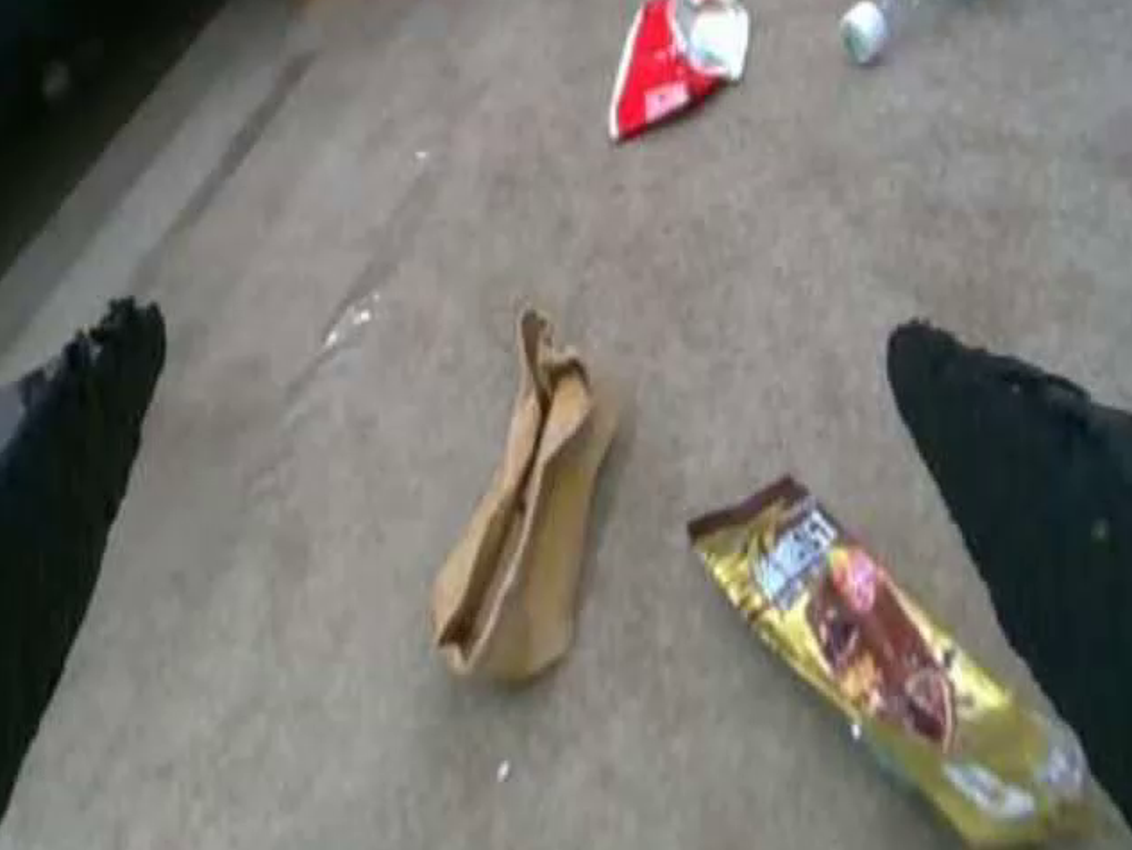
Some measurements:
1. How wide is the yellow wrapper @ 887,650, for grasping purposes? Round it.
About 0.06 meters
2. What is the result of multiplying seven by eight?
Seven multiplied by eight is fifty-six.
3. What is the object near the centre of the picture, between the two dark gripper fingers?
It is a crumpled brown paper item that resembles a small bag.
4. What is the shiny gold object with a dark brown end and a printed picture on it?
It is a food wrapper.
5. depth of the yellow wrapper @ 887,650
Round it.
About 0.40 meters
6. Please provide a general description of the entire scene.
The photo looks down at a greyish-brown floor on which several pieces of litter are scattered, including a crumpled brown paper item, a gold food wrapper and a red and white item. Two dark gripper fingers reach in from the left and right sides, and part of a small object with a pale cap is visible near the top right.
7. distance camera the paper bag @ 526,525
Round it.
About 0.47 meters
